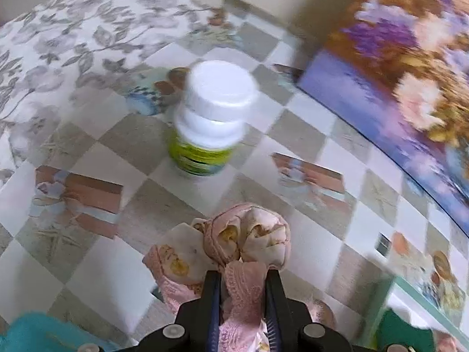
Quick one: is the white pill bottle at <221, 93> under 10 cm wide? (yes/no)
Yes
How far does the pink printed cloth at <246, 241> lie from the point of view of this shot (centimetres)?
Roughly 12 cm.
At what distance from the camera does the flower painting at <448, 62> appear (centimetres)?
About 25 cm from the camera.
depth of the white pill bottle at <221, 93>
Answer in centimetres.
The white pill bottle at <221, 93> sits about 17 cm away.
